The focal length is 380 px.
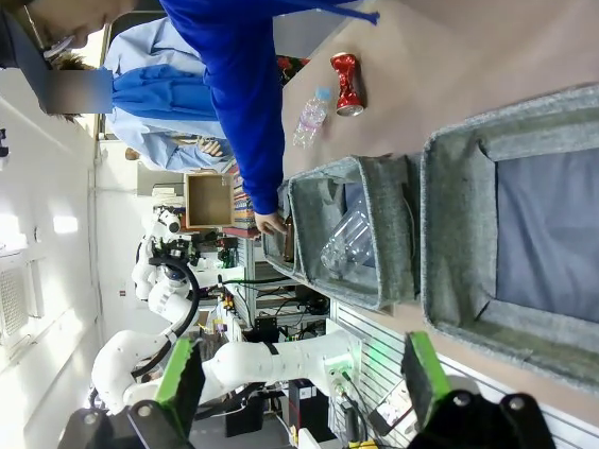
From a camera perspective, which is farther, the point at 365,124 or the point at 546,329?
the point at 365,124

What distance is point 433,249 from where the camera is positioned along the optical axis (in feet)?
1.363

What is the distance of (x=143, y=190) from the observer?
5260 mm

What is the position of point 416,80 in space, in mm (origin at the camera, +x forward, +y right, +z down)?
(535, 178, -219)

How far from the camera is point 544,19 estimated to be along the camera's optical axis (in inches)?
12.06

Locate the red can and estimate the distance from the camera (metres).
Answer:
(347,83), 0.688 metres

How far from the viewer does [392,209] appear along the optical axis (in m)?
0.506

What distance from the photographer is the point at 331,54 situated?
815 millimetres

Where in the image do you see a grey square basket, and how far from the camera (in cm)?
[455,227], 42.7 cm

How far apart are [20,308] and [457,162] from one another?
129.14 inches

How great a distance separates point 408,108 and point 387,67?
10.3 cm

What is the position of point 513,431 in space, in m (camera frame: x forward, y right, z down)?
(0.078, 0.055, 0.053)

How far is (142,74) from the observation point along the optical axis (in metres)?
1.131

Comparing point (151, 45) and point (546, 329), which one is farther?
point (151, 45)

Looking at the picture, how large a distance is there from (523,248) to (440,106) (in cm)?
23.2

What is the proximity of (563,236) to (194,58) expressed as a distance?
3.862 feet

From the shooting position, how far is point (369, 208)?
0.498 meters

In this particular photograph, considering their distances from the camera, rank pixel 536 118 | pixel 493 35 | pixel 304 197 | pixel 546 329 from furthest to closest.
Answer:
pixel 304 197 > pixel 493 35 > pixel 546 329 > pixel 536 118

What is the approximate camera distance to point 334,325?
1179 millimetres
